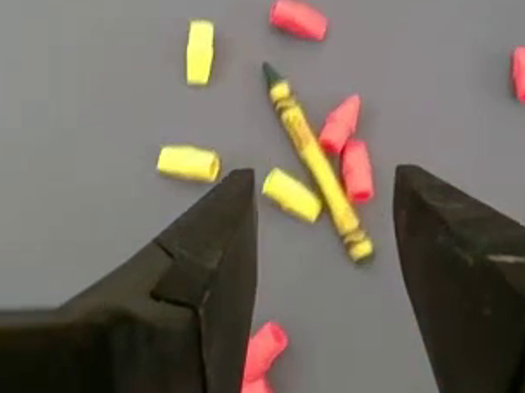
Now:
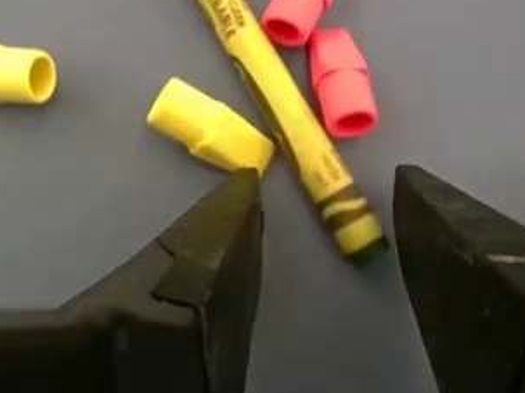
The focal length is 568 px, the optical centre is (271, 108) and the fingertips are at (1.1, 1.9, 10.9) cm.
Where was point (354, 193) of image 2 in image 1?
[359, 229]
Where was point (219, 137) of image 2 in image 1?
[296, 202]
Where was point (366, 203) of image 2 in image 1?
[365, 234]
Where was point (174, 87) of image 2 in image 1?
[275, 173]
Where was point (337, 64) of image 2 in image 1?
[355, 164]
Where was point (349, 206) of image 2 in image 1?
[357, 237]
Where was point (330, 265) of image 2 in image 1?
[346, 267]
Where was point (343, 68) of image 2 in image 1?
[358, 165]
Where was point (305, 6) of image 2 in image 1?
[340, 133]
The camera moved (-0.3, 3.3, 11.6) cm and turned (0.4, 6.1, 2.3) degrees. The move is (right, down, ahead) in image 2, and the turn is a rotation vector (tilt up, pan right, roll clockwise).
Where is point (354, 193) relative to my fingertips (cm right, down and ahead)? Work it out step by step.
Match in image 1: (359, 229)
Lens distortion: small
Without the rotation = (359, 229) rotated by (-0.4, -6.1, -2.3) degrees = (303, 229)
Parallax in x = 303 - 354 = -51 px
Pixels from centre = 303 - 271 = 32 px
Depth = (focal length * move right - pixels from centre * move ahead) / parallax = (568 * (-0.3) - 32 * 11.6) / (-51) = (-170.4 - 371.2) / (-51) = -541.6 / (-51) = 10.6 cm
Right of the camera = (x - centre x) * depth / focal length = (354 - 271) * 10.6 / 568 = 1.5 cm
Down from the camera = (y - centre y) * depth / focal length = (193 - 108) * 10.6 / 568 = 1.6 cm
Offset = (right, down, depth) - fingertips = (1.5, 1.6, 10.6) - (1.1, 1.9, 10.9) = (0.4, -0.3, -0.3) cm
Would closing now pinch that exact spot? yes
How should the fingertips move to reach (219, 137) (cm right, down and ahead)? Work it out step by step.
Match in image 1: (296, 202)
Lens distortion: small
Without the rotation = (296, 202) rotated by (-0.4, -6.1, -2.3) degrees = (239, 206)
Parallax in y = 206 - 137 = 69 px
Pixels from centre = 206 - 108 = 98 px
Depth = (focal length * move down - pixels from centre * move ahead) / parallax = (568 * 3.3 - 98 * 11.6) / 69 = (1874.4 - 1136.8) / 69 = 737.6 / 69 = 10.7 cm
Right of the camera = (x - centre x) * depth / focal length = (219 - 271) * 10.7 / 568 = -1.0 cm
Down from the camera = (y - centre y) * depth / focal length = (137 - 108) * 10.7 / 568 = 0.5 cm
Offset = (right, down, depth) - fingertips = (-1.0, 0.5, 10.7) - (1.1, 1.9, 10.9) = (-2.1, -1.4, -0.2) cm
Would closing now pinch that exact spot? maybe
